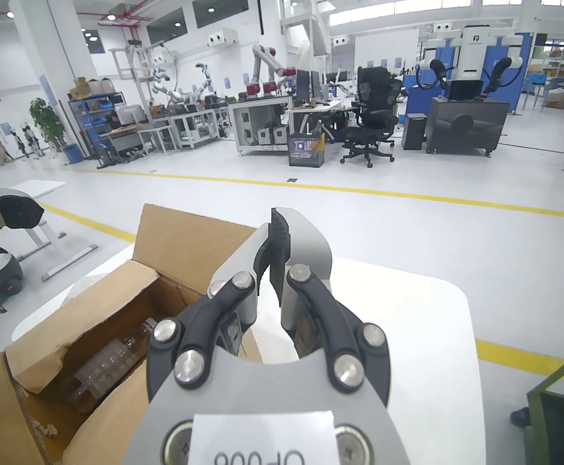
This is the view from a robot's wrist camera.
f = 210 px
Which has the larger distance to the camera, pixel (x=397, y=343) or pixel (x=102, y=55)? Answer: pixel (x=102, y=55)
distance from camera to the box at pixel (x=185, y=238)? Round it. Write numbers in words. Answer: thirty-six centimetres
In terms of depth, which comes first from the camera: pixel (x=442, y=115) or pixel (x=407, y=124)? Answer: pixel (x=442, y=115)
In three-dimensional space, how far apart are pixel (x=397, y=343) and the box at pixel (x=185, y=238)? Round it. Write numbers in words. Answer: forty-three centimetres
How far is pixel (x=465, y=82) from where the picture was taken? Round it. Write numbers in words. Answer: two hundred fifty-two centimetres
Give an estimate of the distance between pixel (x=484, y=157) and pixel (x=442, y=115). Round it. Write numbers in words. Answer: eighty centimetres
